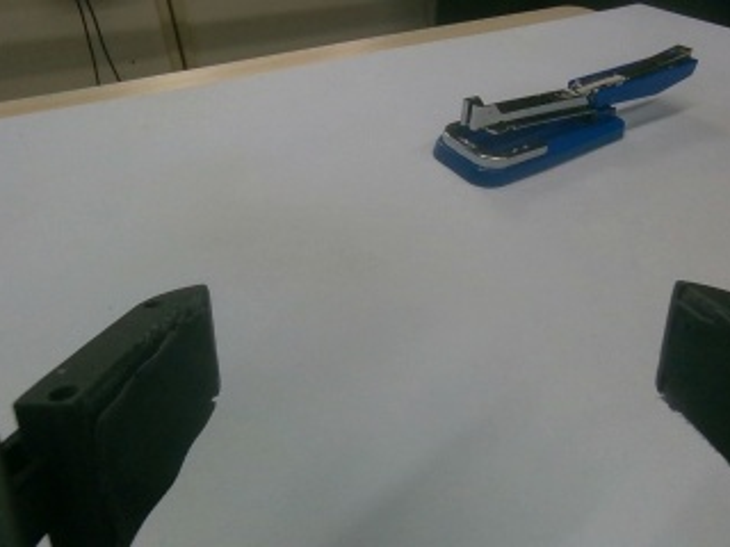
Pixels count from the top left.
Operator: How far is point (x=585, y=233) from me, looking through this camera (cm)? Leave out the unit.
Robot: 25.0
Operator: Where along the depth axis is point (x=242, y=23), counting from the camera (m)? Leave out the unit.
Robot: 1.443
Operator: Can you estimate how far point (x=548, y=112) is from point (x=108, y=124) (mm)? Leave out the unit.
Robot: 291
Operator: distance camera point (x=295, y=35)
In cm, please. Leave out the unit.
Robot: 154.3
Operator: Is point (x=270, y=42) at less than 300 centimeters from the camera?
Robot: yes
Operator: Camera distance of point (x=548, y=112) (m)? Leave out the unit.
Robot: 0.302
